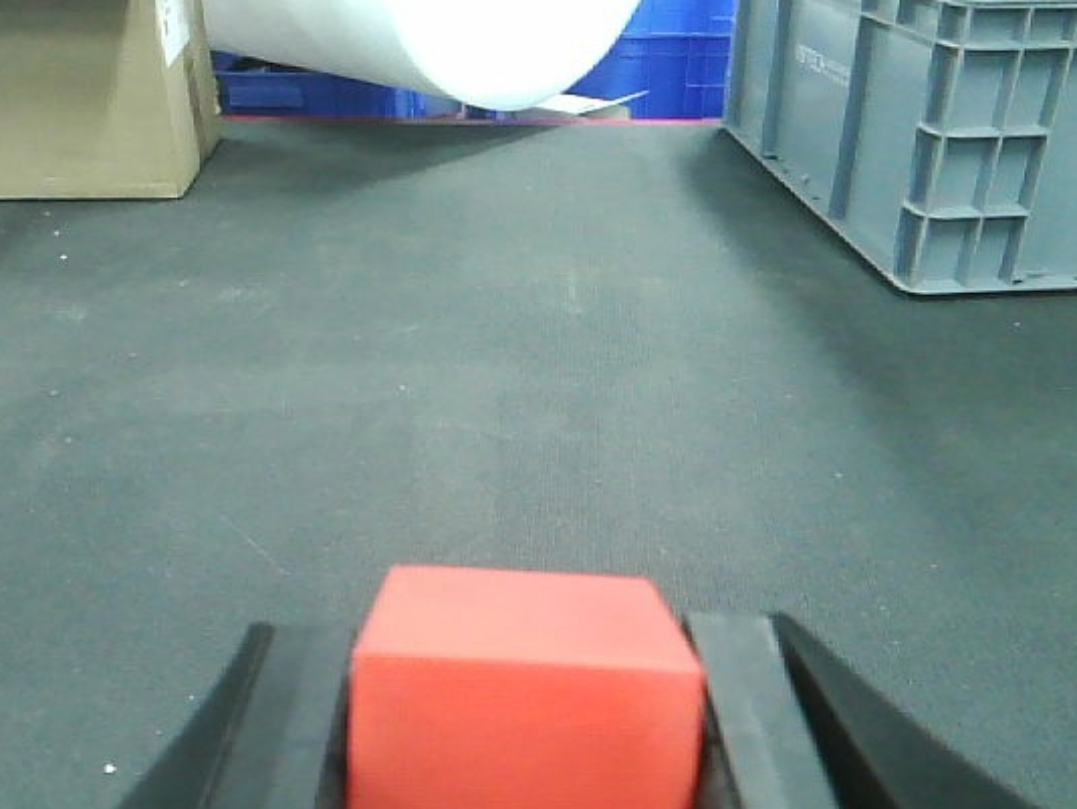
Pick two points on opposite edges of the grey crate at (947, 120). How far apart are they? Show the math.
True size ≈ 21.2 cm
Edges: (928, 294), (960, 5)
Size in the image = √((960 - 928)² + (294 - 5)²) = 291 px
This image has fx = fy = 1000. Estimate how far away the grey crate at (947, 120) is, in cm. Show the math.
Distance = focal length × true size / size in the image = 1000 × 21.2 / 291 = 72.9 cm
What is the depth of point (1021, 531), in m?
0.544
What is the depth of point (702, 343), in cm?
74.7
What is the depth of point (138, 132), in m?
1.002
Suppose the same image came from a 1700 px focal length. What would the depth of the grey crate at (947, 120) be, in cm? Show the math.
Distance = focal length × true size / size in the image = 1700 × 21.2 / 291 = 123.8 cm
